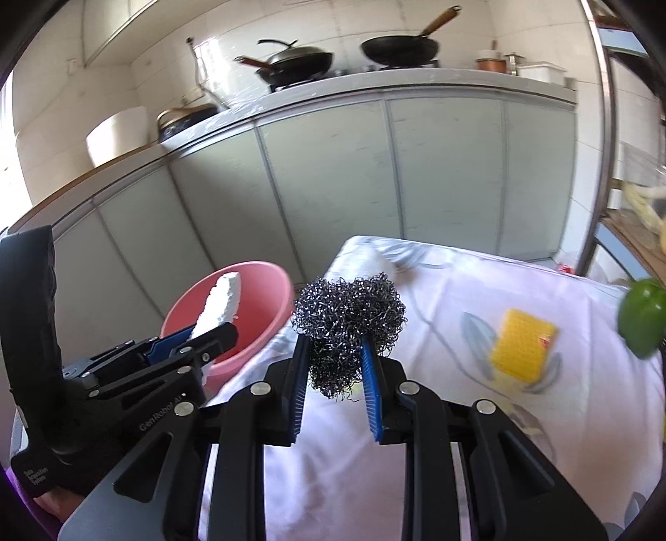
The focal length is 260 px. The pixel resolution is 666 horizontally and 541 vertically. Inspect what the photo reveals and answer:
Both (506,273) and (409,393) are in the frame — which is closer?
(409,393)

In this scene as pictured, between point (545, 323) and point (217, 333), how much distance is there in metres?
0.305

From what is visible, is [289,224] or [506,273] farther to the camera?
[289,224]

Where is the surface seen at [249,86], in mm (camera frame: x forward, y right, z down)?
(1009, -438, -973)

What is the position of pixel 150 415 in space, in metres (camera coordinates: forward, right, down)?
(0.069, -0.071, 0.055)

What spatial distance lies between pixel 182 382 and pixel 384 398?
8.1cm

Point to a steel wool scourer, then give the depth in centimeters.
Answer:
(350, 329), 11.5 centimeters

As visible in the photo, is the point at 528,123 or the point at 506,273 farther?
the point at 528,123

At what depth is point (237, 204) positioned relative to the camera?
0.831 metres

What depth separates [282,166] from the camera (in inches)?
29.35

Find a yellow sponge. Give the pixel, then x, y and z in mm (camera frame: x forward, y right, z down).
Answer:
[520, 350], at (192, 180, 73)

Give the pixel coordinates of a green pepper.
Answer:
(641,318)

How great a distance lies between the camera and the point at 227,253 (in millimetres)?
967

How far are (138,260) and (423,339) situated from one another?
0.774 m

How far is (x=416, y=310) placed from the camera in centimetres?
28.2

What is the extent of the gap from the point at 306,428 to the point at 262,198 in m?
0.766

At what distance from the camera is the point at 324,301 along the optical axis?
12.5 centimetres

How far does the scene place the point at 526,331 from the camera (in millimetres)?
200

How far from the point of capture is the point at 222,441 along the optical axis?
5.1 centimetres

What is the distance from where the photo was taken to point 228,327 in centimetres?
16.3
